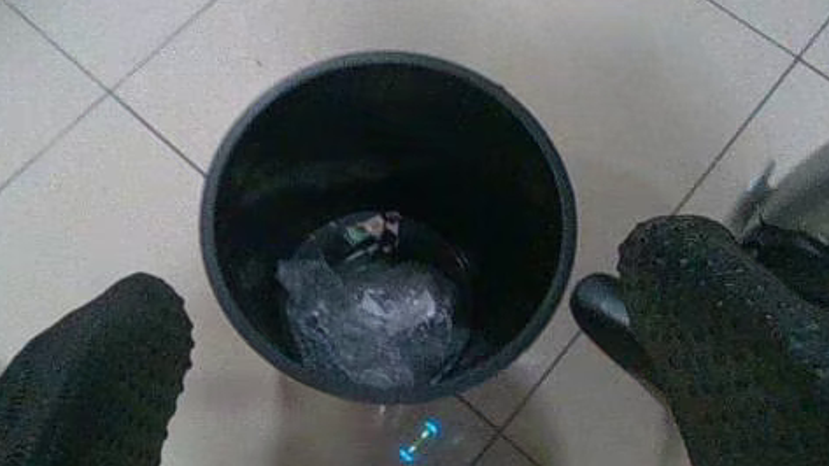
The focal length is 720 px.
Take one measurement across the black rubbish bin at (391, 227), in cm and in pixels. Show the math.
Actual span ≈ 24.3 cm
Edge pixels: (202, 227), (575, 227)
Span in pixels = 575 - 202 = 373 px
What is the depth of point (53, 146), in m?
0.76
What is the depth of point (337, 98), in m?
0.53
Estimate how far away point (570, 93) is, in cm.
76.8
